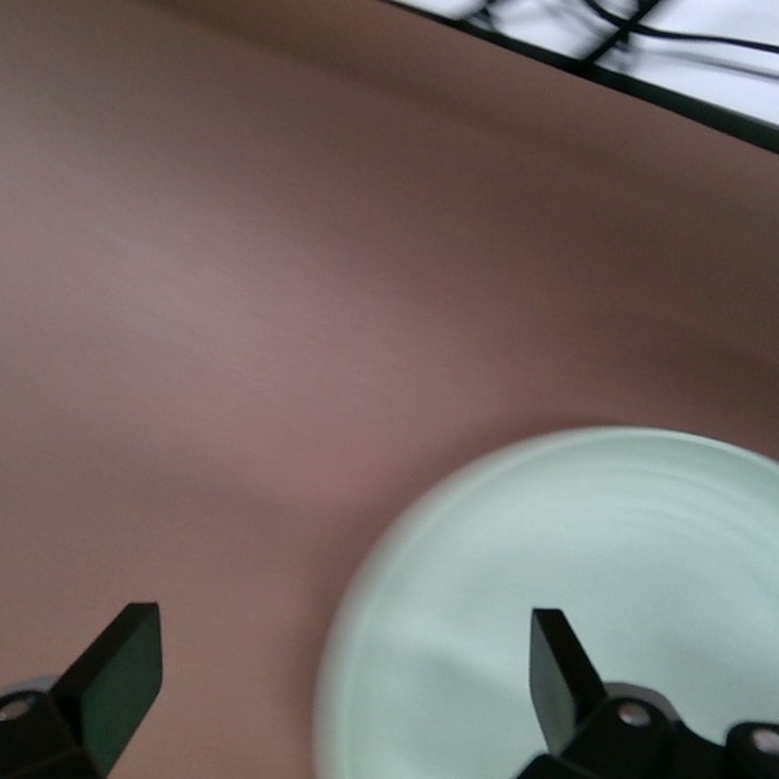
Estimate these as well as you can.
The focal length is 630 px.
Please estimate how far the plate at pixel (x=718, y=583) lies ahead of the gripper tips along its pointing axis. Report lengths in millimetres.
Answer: The fingertips would come level with the plate at pixel (x=718, y=583) after a forward move of 78 millimetres.
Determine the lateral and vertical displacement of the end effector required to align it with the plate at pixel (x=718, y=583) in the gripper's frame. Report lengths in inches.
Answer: To center the plate at pixel (x=718, y=583) on the tool axis, the gripper moves 5.5 inches right and 1.0 inches down.
